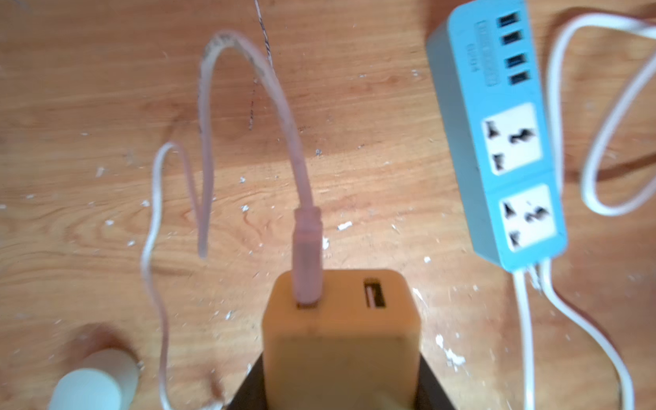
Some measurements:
- So how far away from us is the yellow charger adapter located at (x=341, y=331) in this picture? Roughly is fine.
- From where the picture was taken, the yellow charger adapter located at (x=341, y=331) is about 6 cm away.
- For this image, determine the depth of the blue power strip located at (x=500, y=134). Roughly is fine.
- The camera sees the blue power strip located at (x=500, y=134) at a depth of 16 cm.
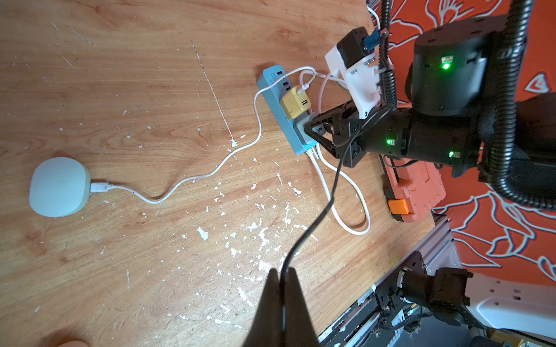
- So how far away from us is the small white rounded case located at (x=58, y=186) in this picture? Roughly is fine.
- From where the picture was taken, the small white rounded case located at (x=58, y=186) is about 20 cm away.
- For this image, determine the depth of the spot at pixel (x=453, y=165). Roughly is fine.
- The camera sees the spot at pixel (x=453, y=165) at a depth of 20 cm.
